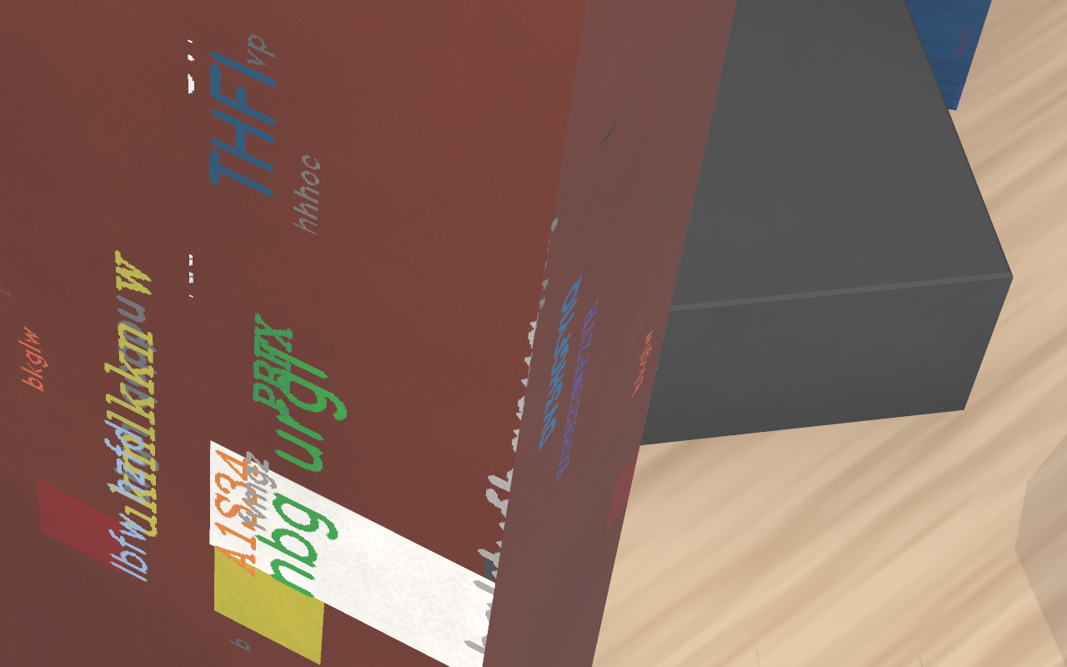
Prompt: Estimate the camera's range to the spot at (623, 534). Measure in millimeters. Use a full sentence.
Response: The depth of the spot at (623, 534) is 577 mm.

Prompt: Estimate the camera's range to the spot at (273, 592). Measure in millimeters. Use a full sentence.
Response: The depth of the spot at (273, 592) is 437 mm.

Prompt: Estimate the camera's range to the spot at (132, 413). Measure in millimeters. Use a full sentence.
Response: The depth of the spot at (132, 413) is 419 mm.

Prompt: Estimate the camera's range to the spot at (252, 634). Measure in millimeters. Use a full sentence.
Response: The depth of the spot at (252, 634) is 450 mm.

Prompt: Estimate the camera's range to the spot at (431, 258). Measure in millimeters. Use a full sentence.
Response: The depth of the spot at (431, 258) is 355 mm.

Prompt: Estimate the camera's range to the spot at (161, 65). Measure in millimeters. Use a full sentence.
Response: The depth of the spot at (161, 65) is 354 mm.

Prompt: Quick one: depth of the spot at (417, 248) (millimeters)? Use a full sentence.
Response: The camera sees the spot at (417, 248) at a depth of 355 mm.

